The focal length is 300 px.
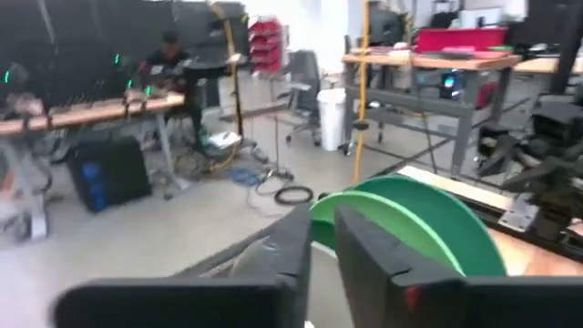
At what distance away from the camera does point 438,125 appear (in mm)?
2410

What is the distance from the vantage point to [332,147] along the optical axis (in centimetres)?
322.1

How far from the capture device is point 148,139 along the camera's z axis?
8.645 feet

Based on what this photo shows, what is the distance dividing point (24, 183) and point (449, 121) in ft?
10.589

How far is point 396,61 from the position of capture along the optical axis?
233.5cm

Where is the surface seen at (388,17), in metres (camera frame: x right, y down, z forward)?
(1.260, -1.995, 3.916)

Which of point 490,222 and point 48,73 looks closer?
point 490,222

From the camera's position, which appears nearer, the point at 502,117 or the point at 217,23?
the point at 217,23

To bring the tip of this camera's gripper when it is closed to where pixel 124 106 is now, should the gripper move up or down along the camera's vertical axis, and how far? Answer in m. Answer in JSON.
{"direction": "up", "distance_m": 0.445}

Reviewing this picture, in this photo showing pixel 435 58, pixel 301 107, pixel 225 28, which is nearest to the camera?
pixel 435 58

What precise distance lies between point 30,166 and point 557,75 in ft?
10.218

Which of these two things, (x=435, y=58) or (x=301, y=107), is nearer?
(x=435, y=58)

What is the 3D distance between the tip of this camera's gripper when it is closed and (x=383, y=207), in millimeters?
155

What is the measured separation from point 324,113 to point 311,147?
0.486 m

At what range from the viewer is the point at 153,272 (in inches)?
66.18

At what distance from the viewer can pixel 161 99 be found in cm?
223.3

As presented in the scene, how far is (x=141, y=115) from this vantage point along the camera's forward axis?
211.6 cm

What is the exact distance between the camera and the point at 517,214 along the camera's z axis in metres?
0.668

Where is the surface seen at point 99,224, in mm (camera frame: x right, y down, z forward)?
(-1406, 415, 2117)

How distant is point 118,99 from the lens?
2.044 metres

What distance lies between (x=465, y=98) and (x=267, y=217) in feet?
5.470

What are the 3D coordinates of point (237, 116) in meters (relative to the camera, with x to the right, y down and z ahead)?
(-0.598, -0.536, 3.109)

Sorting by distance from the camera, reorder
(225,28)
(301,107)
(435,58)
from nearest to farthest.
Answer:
(435,58)
(225,28)
(301,107)

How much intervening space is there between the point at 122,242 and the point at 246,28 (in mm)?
2021

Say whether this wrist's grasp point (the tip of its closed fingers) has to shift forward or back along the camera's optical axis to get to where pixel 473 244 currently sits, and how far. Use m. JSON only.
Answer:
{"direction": "forward", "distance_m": 0.210}

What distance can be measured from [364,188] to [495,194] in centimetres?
62.5

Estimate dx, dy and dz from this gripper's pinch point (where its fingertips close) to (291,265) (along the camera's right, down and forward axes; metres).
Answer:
(-0.011, 0.002, -0.047)
